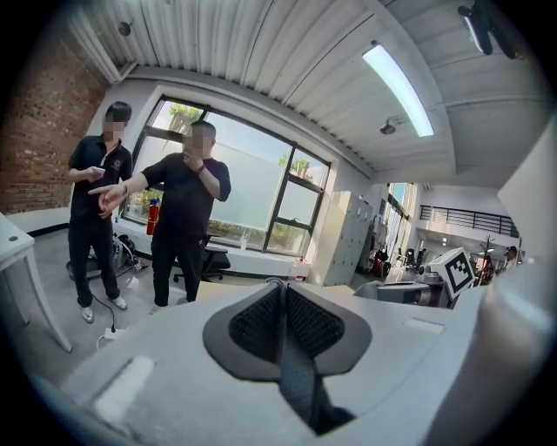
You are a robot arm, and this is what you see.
**Is it the case that the spot at pixel (257, 126) is closer to the camera than the spot at pixel (367, 192)? (Y/N)**
Y

**Okay, the spot at pixel (275, 152) versus the spot at pixel (402, 246): which one's closer to the camera?**
the spot at pixel (275, 152)

**quick q: the spot at pixel (308, 212) farther from cam than the spot at pixel (176, 277)? (Y/N)**
Y

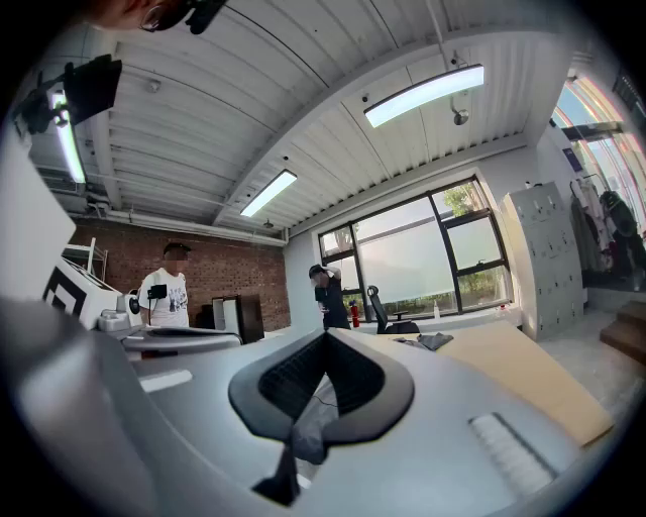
**Is it the case that the spot at pixel (343, 167) is closer to the camera than the spot at pixel (205, 133)? (Y/N)**
N

**Okay, the spot at pixel (387, 187) versus the spot at pixel (267, 169): which one's closer to the camera?**
the spot at pixel (267, 169)

**quick q: the spot at pixel (354, 190) farther from cam than the spot at pixel (339, 158)? (Y/N)**
Y

